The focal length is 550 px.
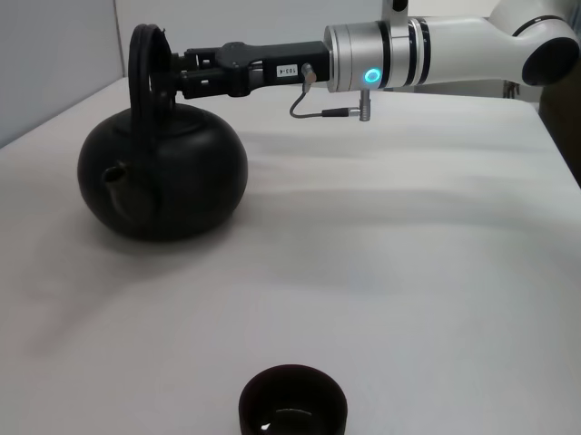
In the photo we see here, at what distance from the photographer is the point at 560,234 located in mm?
455

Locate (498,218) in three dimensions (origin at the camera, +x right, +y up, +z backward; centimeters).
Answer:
(18.4, 0.1, -47.8)

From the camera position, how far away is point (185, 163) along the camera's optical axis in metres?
0.400

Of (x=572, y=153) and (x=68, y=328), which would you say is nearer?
(x=68, y=328)

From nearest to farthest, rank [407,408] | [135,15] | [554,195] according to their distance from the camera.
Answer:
[407,408] → [554,195] → [135,15]

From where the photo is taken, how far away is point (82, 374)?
1.053ft

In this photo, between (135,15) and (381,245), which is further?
(135,15)

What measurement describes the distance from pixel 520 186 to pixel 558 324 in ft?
0.679

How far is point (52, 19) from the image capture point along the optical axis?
2.245 feet

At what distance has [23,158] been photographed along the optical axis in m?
0.592

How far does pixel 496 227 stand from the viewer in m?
0.466

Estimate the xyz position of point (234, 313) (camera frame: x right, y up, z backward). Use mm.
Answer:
(-33, -62, -368)

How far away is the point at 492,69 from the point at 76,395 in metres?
0.364

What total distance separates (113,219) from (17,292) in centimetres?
8.1

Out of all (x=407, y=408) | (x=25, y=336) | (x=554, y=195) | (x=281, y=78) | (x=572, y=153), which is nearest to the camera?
(x=407, y=408)

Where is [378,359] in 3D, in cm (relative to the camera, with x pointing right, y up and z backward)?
(5.6, -8.3, -33.1)

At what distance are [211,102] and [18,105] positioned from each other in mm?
239

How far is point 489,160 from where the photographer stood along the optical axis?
23.04 inches

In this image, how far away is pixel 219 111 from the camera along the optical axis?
2.395ft

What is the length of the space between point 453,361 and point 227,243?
19.6 centimetres

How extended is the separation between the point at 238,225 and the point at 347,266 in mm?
106

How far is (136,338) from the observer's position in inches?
13.66
